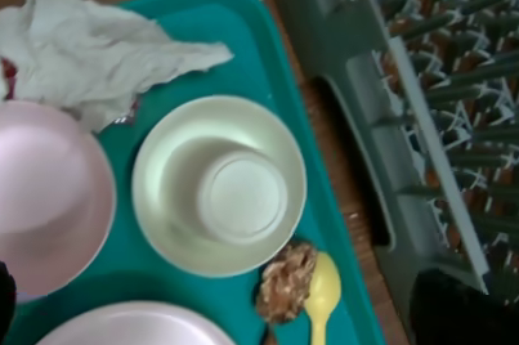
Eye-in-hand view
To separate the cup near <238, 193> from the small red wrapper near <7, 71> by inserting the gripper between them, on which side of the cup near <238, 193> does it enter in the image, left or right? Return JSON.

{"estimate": "left"}

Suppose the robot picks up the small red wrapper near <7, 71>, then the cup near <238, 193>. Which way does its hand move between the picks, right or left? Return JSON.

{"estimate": "right"}

